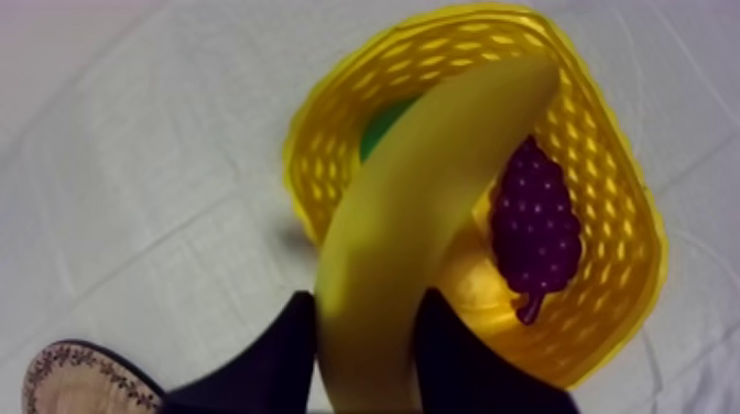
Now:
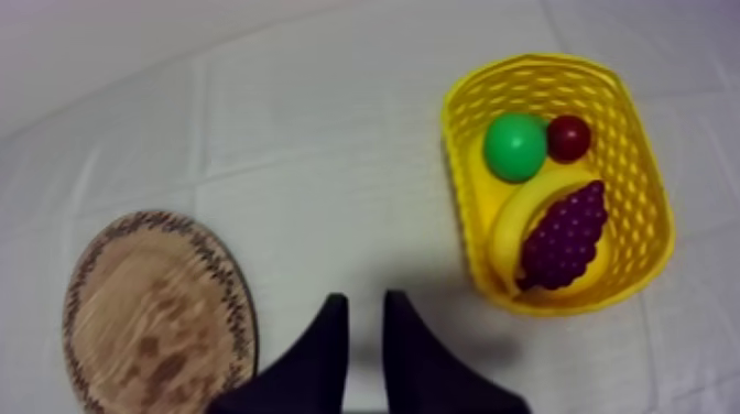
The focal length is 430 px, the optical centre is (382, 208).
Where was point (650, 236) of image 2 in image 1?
[628, 235]
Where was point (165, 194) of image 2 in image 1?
[56, 321]
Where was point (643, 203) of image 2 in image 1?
[613, 193]
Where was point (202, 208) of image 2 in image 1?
[95, 328]
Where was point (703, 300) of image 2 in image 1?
[698, 252]
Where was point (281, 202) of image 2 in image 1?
[164, 300]
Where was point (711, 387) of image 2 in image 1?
[721, 341]
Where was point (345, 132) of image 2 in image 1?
[196, 190]
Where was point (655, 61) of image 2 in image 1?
out of view
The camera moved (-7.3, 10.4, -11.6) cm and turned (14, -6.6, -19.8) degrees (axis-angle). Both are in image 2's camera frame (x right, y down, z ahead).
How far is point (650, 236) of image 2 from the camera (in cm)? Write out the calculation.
Match in image 1: (628, 235)
Lens distortion: too large to triangulate
Estimated depth ≈ 32.3 cm
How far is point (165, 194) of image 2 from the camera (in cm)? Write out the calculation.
Match in image 1: (56, 321)
Lens distortion: too large to triangulate
Estimated depth ≈ 47.3 cm
